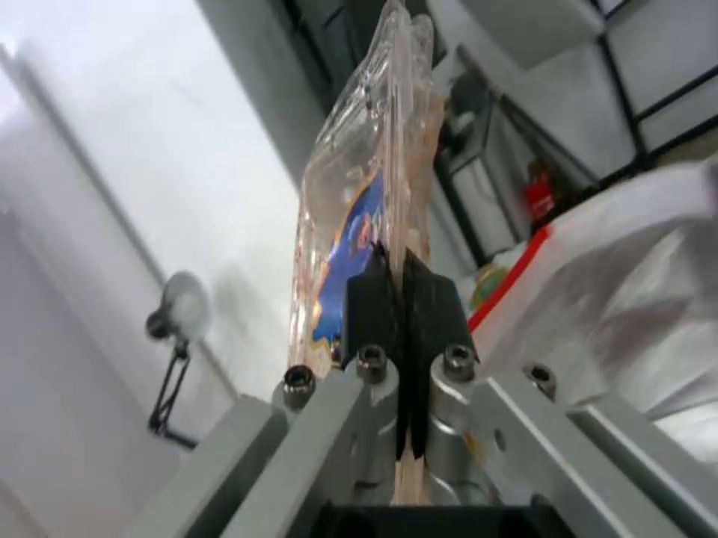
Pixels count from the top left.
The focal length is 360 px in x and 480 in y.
How far from the camera would you say point (617, 167) is?
Approx. 275.3 centimetres.
If you stretched a string from point (81, 220) straight to point (240, 121), how long would it be?
Approx. 64.5 centimetres.
How far does point (488, 105) lie from the point of view of this shot?
Approx. 235.2 centimetres.
Estimate the camera's range to point (87, 282).
Approx. 115.4 centimetres.
Which lies at a shorter distance from the camera: point (622, 240) or point (199, 295)?
Point (622, 240).
